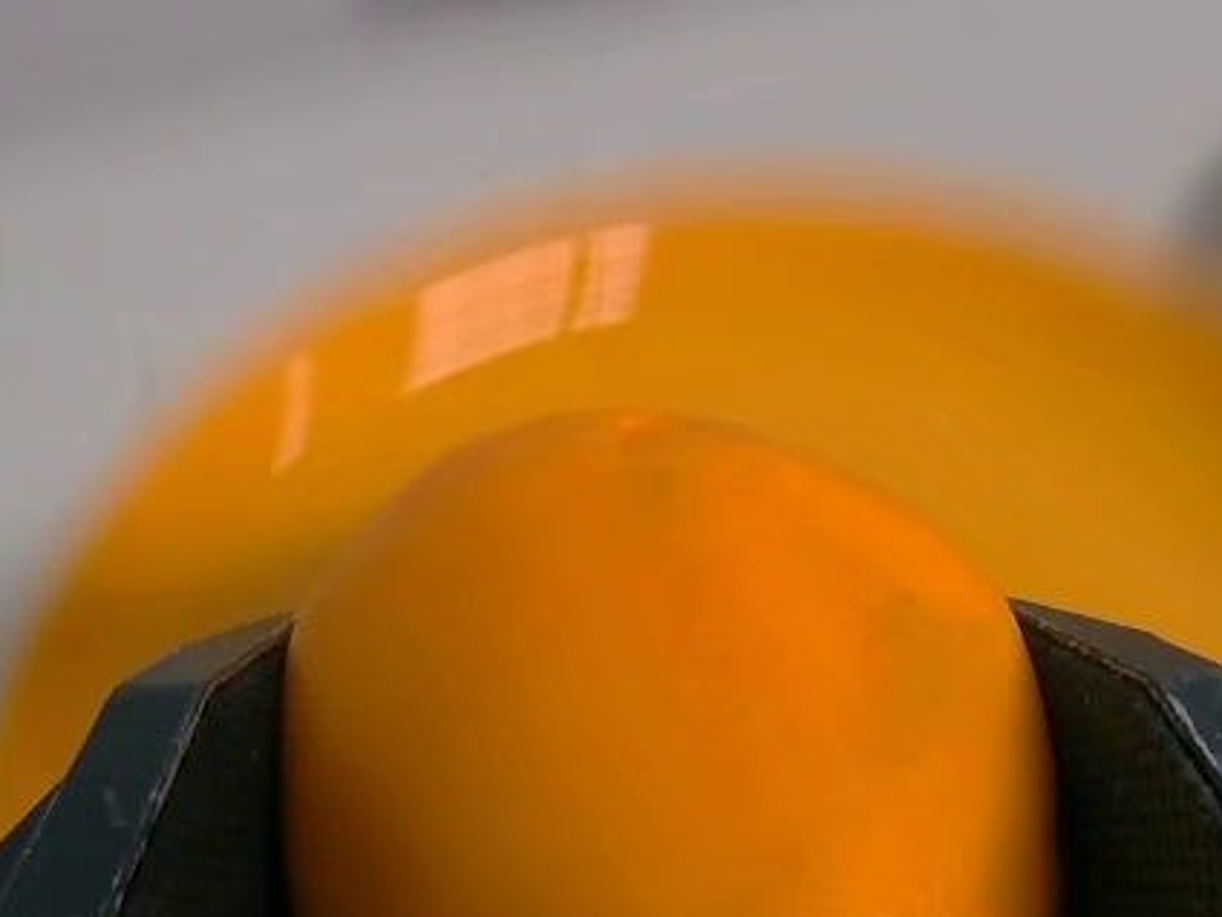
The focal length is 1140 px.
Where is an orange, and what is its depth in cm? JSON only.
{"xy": [672, 780], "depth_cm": 7.2}
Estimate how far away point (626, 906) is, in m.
0.069
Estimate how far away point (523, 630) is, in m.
0.078
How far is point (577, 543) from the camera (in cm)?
8.2
